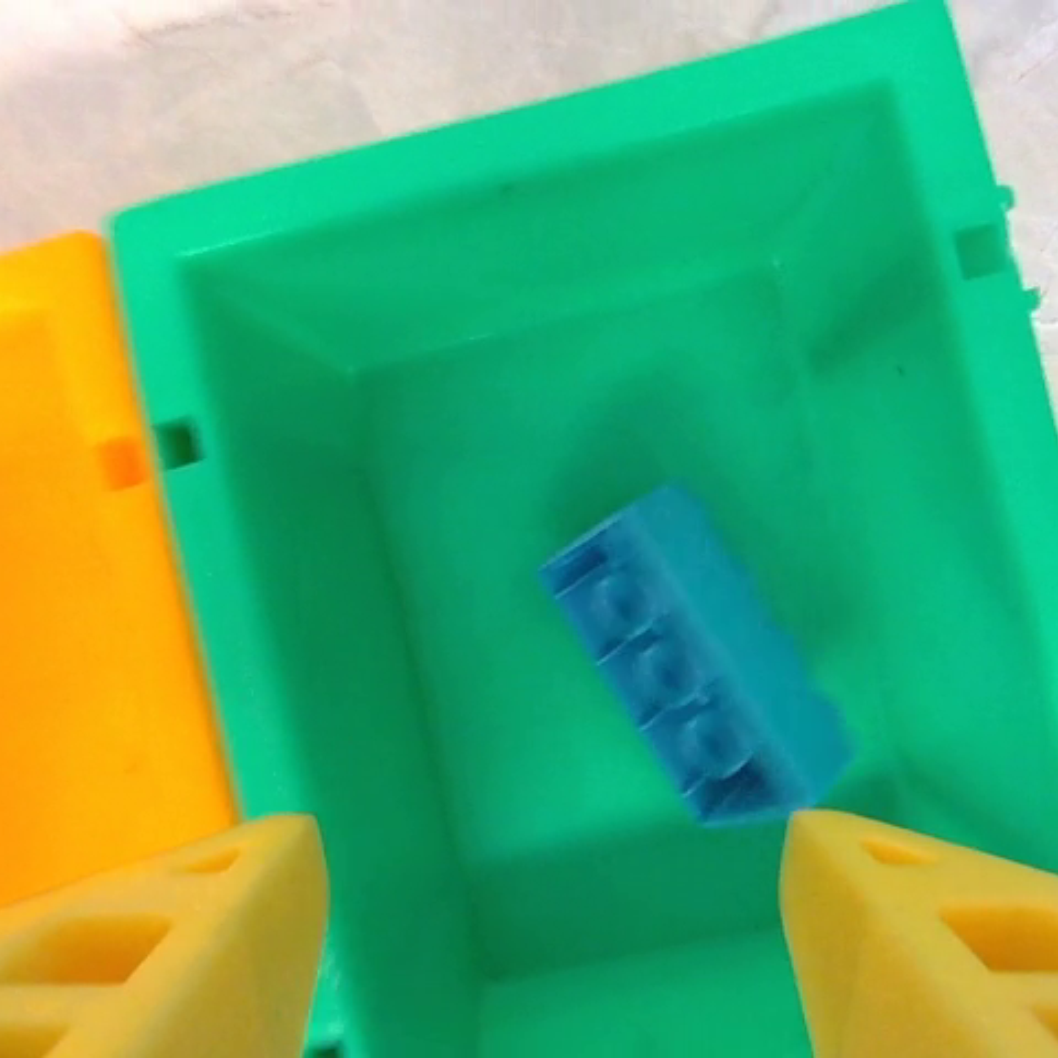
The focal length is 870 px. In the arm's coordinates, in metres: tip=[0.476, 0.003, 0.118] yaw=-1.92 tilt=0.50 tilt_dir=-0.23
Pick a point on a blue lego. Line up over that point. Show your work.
Blue lego: at (671, 618)
Where the gripper would land: (577, 706)
Error right in the image ≈ 0.018 m
Error up in the image ≈ 0.020 m
Image right, in the arm's axes = (cos(yaw), sin(yaw)) = (cos(-1.92), sin(-1.92)) = (-0.342, -0.940)
Image up, in the arm's axes = (-sin(yaw), cos(yaw)) = (0.940, -0.342)
Move = error right * image right + error up * image up = 0.018 * (-0.342, -0.940) + 0.020 * (0.940, -0.342) = (0.013, -0.024) m
Target = tip + move = (0.476, 0.003) + (0.013, -0.024) = (0.489, -0.021) m
Distance to move = sqrt(0.013^2 + (-0.024)^2) = 0.027 m
Lined up before the move (within 0.02 m)? 0.027 >= 0.02, so no
